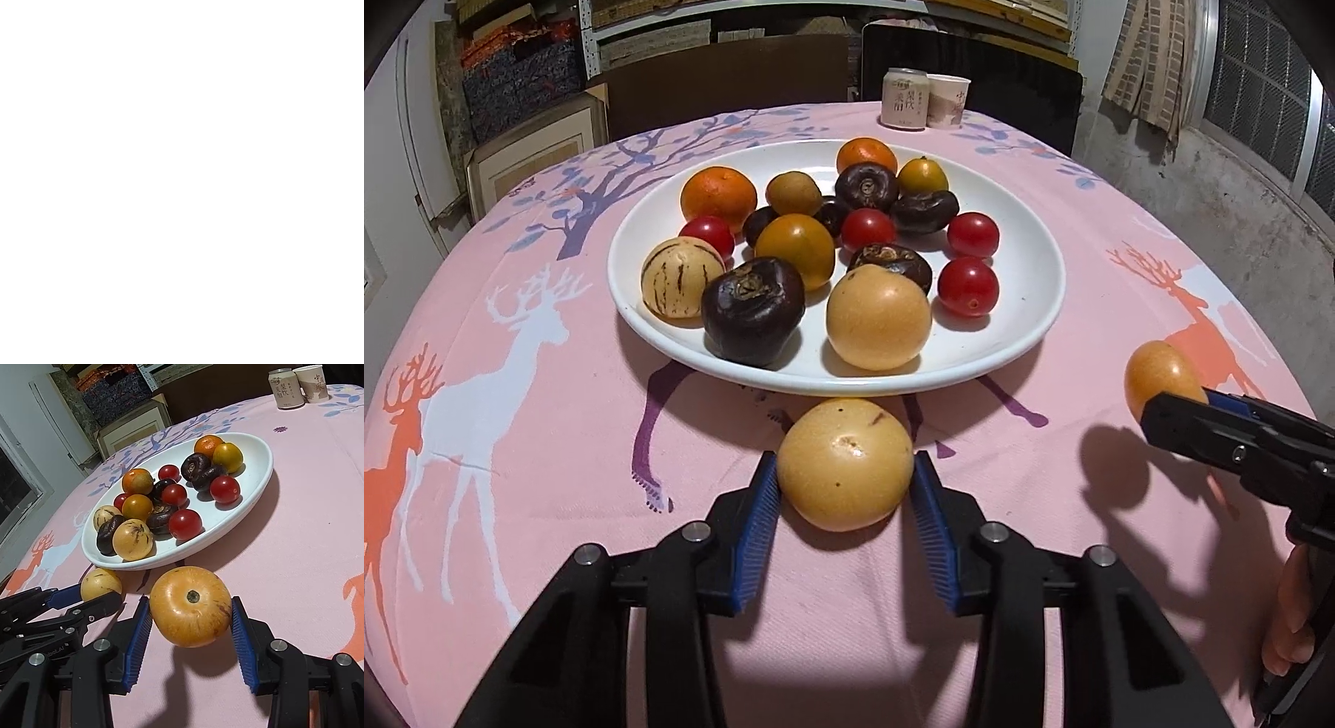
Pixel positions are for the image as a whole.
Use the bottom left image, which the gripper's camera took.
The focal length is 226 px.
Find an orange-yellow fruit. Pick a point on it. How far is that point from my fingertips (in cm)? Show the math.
Where the fingertips would meet: pixel (193, 607), depth ≈ 12.9 cm
Orange-yellow fruit: pixel (190, 606), depth ≈ 10.5 cm
Ahead = object depth - fingertip depth = 10.5 - 12.9 = -2.4 cm
Right of the fingertips ≈ -0.2 cm
Down from the fingertips ≈ -0.8 cm
Distance = √(ahead² + right² + down²) = √((-2.4)² + (-0.2)² + (-0.8)²) = 2.5 cm
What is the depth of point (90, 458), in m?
1.55
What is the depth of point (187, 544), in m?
0.17
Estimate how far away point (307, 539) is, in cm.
16.6
